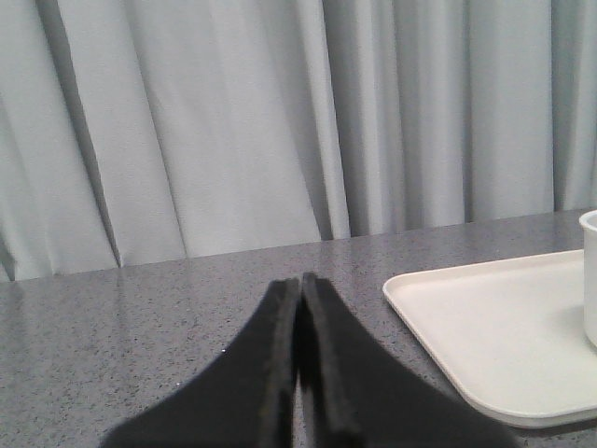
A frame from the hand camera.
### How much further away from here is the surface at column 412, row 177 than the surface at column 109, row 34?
0.136 m.

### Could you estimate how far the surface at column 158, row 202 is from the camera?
0.605 m.

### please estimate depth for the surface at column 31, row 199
0.593 m.

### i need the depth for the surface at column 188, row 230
0.635 m.

